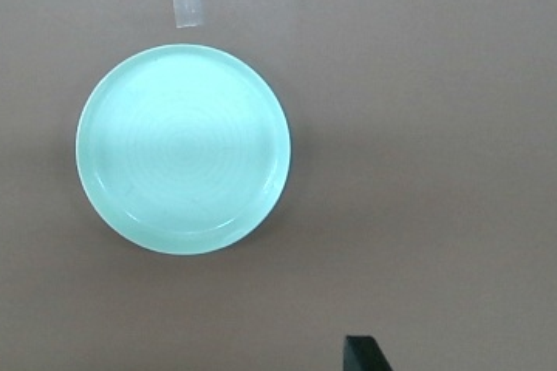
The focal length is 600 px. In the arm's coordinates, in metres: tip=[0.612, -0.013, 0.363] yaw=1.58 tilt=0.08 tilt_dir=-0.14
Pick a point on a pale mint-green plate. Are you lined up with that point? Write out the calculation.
Pale mint-green plate: at (184, 132)
Going straight down, the gripper lands at: (197, 126)
Offset right in the picture ≈ -0.011 m
Offset up in the picture ≈ -0.004 m
Picture right, in the arm's axes = (cos(yaw), sin(yaw)) = (cos(1.58), sin(1.58)) = (-0.009, 1.000)
Picture up, in the arm's axes = (-sin(yaw), cos(yaw)) = (-1.000, -0.009)
Move = offset right × picture right + offset up × picture up = -0.011 × (-0.009, 1.000) + (-0.004) × (-1.000, -0.009) = (0.004, -0.011) m
Goal = tip + move = (0.612, -0.013) + (0.004, -0.011) = (0.616, -0.024) m
Distance to move = √(0.004² + (-0.011)²) = 0.012 m
Lined up (within 0.02 m)? 0.012 < 0.02, so yes
